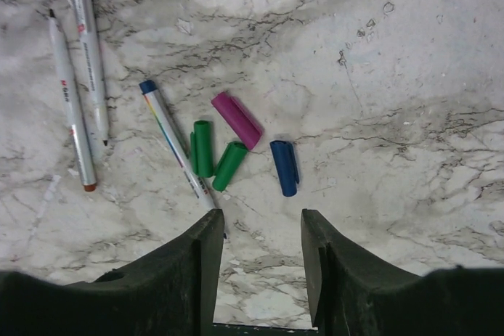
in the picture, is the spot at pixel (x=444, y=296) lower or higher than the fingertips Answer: Lower
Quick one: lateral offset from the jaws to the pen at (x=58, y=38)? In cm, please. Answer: left by 13.6
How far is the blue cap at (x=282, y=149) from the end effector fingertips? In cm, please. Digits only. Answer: 7.5
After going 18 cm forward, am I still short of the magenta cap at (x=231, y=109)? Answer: No
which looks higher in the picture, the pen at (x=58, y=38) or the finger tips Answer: The pen at (x=58, y=38)
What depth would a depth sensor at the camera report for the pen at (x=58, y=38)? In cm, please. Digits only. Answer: 20.5
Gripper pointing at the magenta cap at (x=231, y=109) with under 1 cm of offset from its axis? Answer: No
